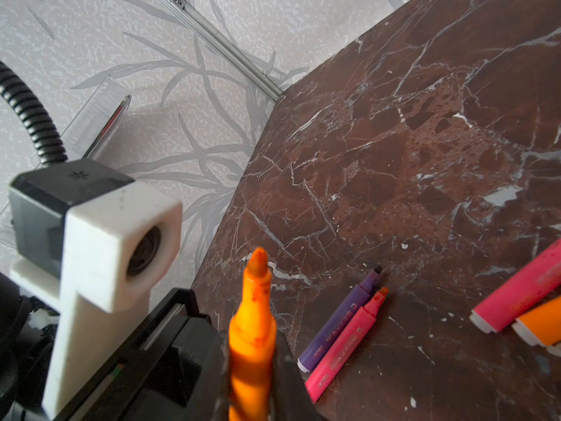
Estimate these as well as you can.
- Suppose each object is pasted where the other one was. Is the red-pink pen located at (362, 321) now to the left or right of the orange pen located at (252, 327)?
A) left
B) right
- A) left
- Which side of the red-pink pen located at (362, 321), right or left in the image, would need padding to protect it from a sideways knock against the orange pen located at (252, 327)?
A) left
B) right
- A) left
- At a constant speed, which of the orange pen located at (252, 327) or the red-pink pen located at (362, 321) would the camera reach later if heading straight for it?
A) the red-pink pen
B) the orange pen
- A) the red-pink pen
- If depth keying removed only the more distant of the red-pink pen located at (362, 321) and the orange pen located at (252, 327), would the orange pen located at (252, 327) stay in the picture?
A) no
B) yes
- B) yes
